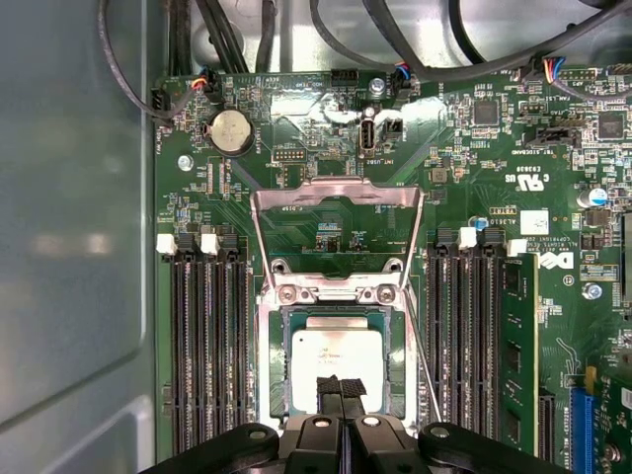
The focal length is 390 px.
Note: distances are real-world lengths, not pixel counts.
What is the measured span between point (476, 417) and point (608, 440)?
5.2cm

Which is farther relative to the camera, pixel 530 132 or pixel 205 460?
pixel 530 132

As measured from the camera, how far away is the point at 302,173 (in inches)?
7.50

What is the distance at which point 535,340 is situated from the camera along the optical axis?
0.152 metres

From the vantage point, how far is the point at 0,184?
109 millimetres

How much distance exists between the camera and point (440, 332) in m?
0.185

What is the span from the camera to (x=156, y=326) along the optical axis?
19.2 cm

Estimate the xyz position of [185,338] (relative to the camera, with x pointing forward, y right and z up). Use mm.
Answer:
(190, -64, -47)

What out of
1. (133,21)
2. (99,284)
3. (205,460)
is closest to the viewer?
(205,460)

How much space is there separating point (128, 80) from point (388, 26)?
0.117 m

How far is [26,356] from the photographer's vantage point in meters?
0.117

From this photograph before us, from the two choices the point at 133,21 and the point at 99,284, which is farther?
the point at 133,21

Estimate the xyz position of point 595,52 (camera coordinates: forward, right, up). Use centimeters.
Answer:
(19.5, 14.1, 9.6)

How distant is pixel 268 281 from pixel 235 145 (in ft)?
0.223

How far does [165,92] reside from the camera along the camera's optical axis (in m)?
0.190

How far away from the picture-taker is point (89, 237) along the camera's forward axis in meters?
0.148
